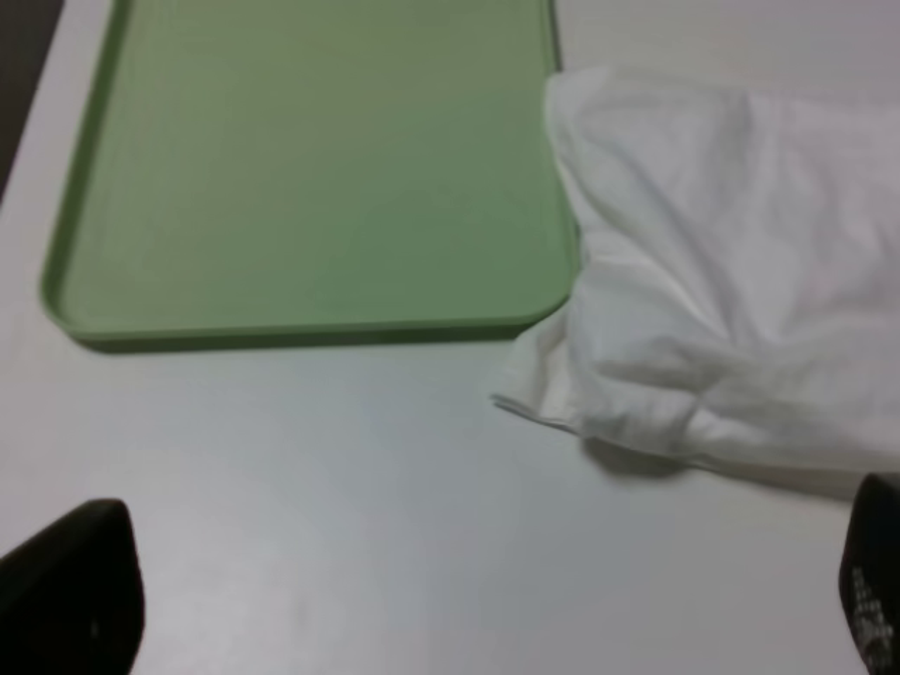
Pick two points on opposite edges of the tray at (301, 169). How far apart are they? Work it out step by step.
Actual size ≈ 25.2 cm
Edge pixels: (71, 175), (554, 175)
Size in the image = 554 - 71 = 483 px
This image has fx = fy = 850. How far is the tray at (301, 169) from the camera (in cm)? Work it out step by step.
Distance from the camera = focal length × actual size / size in the image = 850 × 25.2 / 483 = 44.3 cm
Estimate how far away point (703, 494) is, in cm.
35.1
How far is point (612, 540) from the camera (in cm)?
34.3
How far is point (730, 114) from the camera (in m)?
0.429
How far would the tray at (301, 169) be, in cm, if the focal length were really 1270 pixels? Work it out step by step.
Distance from the camera = focal length × actual size / size in the image = 1270 × 25.2 / 483 = 66.3 cm
